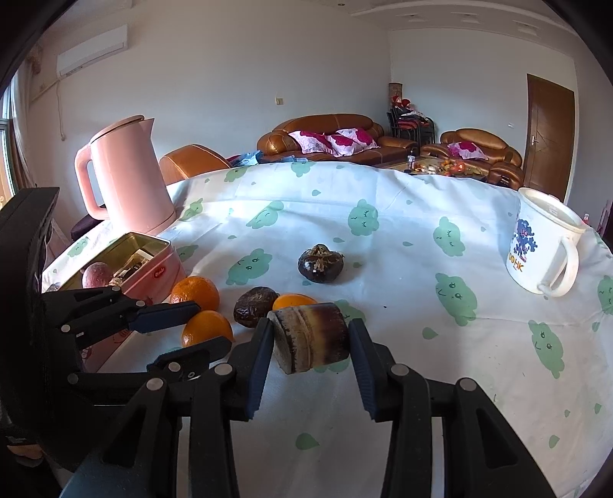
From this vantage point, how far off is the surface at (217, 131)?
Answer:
2.154 m
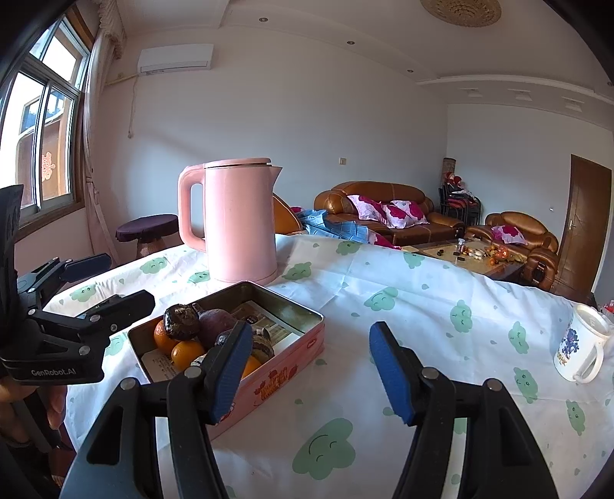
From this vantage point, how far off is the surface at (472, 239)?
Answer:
2.456 m
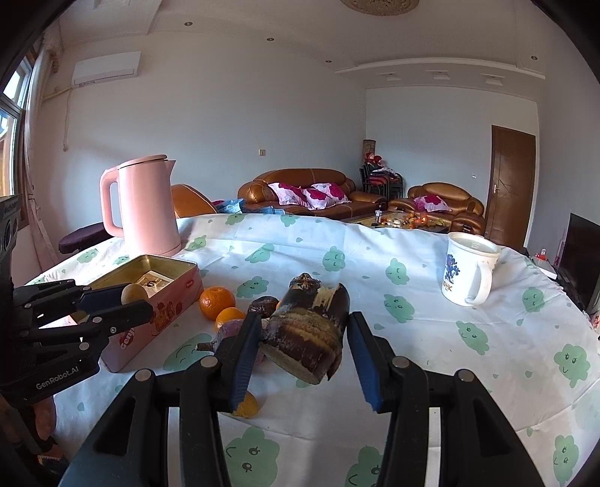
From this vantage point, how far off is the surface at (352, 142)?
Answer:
4.023 m
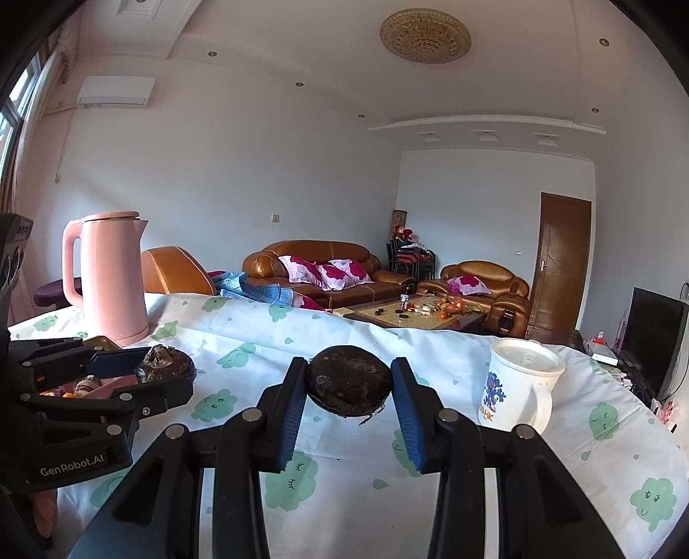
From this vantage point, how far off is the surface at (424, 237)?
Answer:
4.380 m
